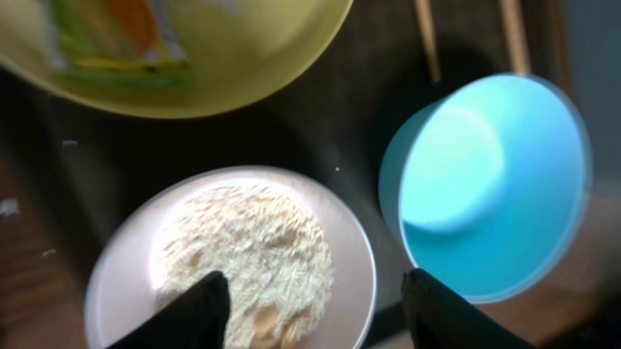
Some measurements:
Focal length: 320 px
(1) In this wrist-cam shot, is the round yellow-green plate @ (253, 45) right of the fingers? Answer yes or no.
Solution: No.
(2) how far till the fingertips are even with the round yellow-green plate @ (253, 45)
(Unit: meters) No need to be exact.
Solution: Measured along the approach axis, the fingertips are short of the round yellow-green plate @ (253, 45) by 0.10 m.
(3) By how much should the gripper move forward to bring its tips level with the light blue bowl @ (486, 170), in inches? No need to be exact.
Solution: To be level with the light blue bowl @ (486, 170), the gripper must still advance 5 in.
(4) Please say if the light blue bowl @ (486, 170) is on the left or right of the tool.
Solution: Measured against the claw, the light blue bowl @ (486, 170) lies right.
